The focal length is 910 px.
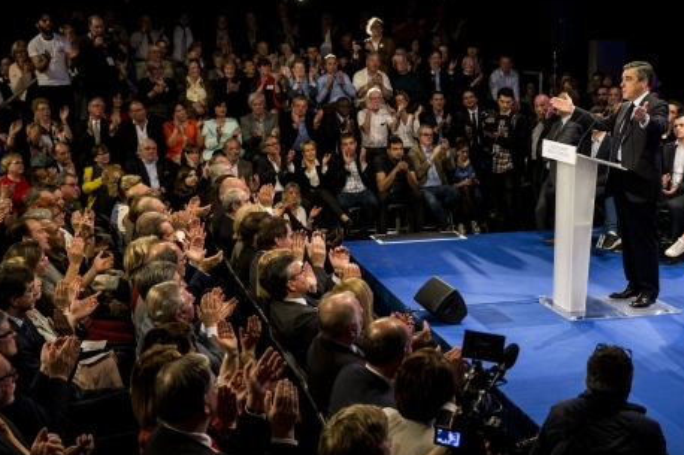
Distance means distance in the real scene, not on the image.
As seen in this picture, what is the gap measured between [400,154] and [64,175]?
3.50 metres

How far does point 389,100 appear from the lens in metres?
10.7

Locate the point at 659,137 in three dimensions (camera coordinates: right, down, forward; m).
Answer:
(2.03, -0.57, 5.73)

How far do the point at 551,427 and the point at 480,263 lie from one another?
435cm

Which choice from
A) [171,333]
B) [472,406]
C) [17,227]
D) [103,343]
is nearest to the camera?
[472,406]

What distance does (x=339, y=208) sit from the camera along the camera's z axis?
942 cm

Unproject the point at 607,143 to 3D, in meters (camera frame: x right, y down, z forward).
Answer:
(2.33, -0.74, 7.90)

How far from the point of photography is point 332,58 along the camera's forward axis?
10492 millimetres

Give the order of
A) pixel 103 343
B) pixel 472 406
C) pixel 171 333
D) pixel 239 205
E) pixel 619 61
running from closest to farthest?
pixel 472 406, pixel 171 333, pixel 103 343, pixel 239 205, pixel 619 61

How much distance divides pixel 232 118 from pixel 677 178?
4.77 metres

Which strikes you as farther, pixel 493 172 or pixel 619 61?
pixel 619 61

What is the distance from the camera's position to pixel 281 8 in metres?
12.0

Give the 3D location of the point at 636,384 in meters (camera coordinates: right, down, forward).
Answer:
(1.61, 0.86, 4.92)

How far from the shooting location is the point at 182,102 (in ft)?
33.6

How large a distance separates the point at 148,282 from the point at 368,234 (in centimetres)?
505

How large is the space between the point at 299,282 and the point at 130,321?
123 cm

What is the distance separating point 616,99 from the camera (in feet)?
31.5

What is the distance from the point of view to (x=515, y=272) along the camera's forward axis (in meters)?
7.28

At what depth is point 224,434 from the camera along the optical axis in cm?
317

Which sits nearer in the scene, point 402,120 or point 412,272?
point 412,272

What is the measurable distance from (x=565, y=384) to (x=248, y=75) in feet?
22.1

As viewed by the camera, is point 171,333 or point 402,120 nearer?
point 171,333

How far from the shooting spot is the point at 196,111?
9.99 meters
